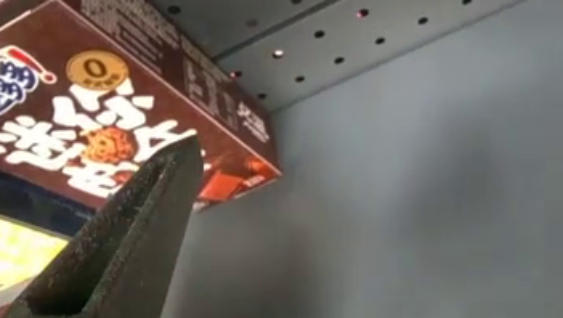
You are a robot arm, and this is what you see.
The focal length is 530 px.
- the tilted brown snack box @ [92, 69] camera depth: 20.4 cm.
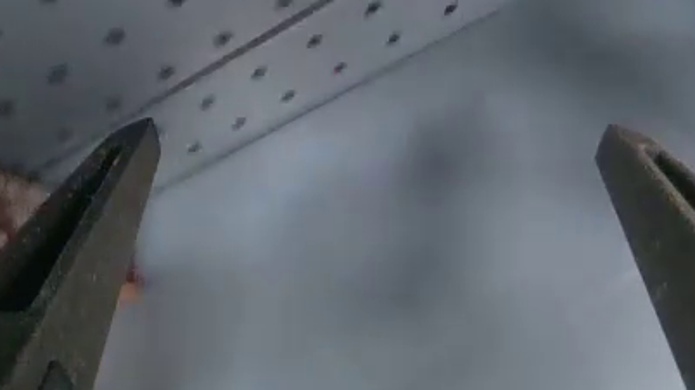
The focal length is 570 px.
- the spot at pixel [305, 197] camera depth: 23.7 cm.
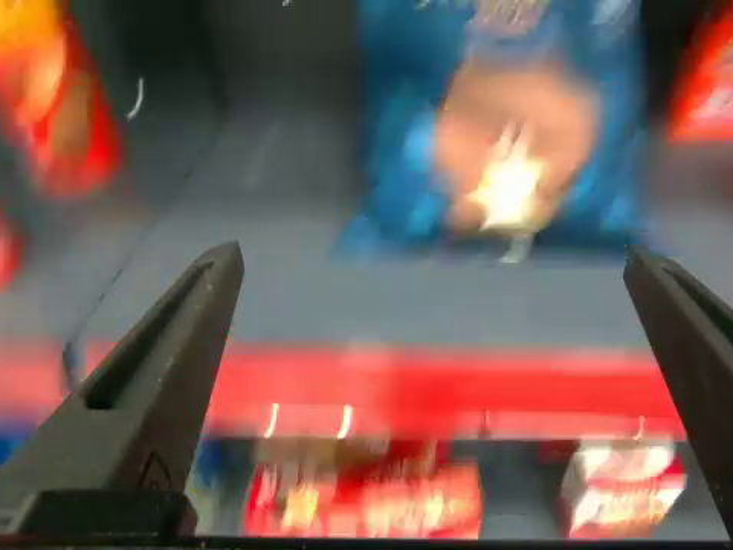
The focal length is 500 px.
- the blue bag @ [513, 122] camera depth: 28.2 cm.
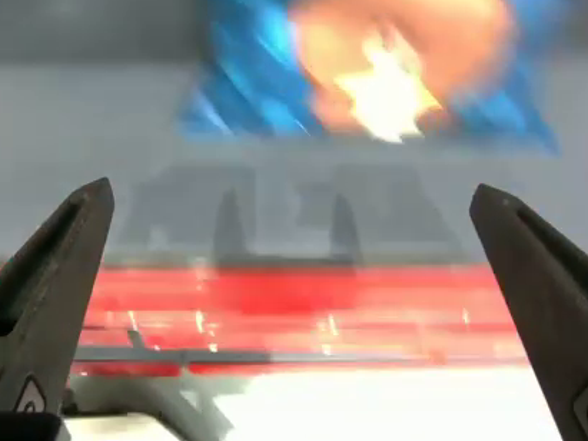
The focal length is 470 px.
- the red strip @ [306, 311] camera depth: 28.7 cm.
